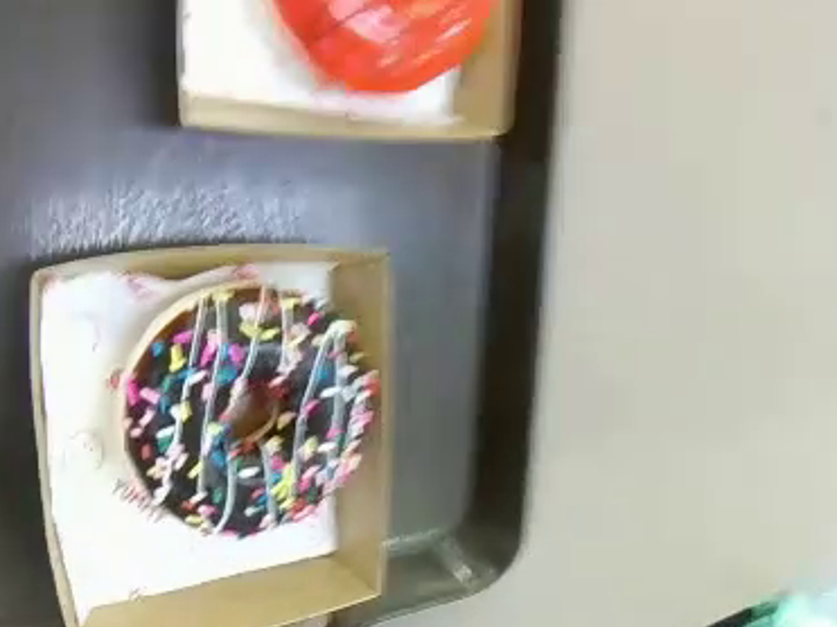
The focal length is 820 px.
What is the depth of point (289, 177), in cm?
30.4
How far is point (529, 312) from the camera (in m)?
0.365
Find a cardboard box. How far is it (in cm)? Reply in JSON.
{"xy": [260, 601], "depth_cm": 32.2}
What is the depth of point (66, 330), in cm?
25.4
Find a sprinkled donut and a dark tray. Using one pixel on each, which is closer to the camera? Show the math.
Sprinkled donut: pixel (247, 391), depth ≈ 27.4 cm
Dark tray: pixel (16, 143), depth ≈ 24.2 cm
Compare the depths: 24.2 < 27.4
Closer to the camera: dark tray
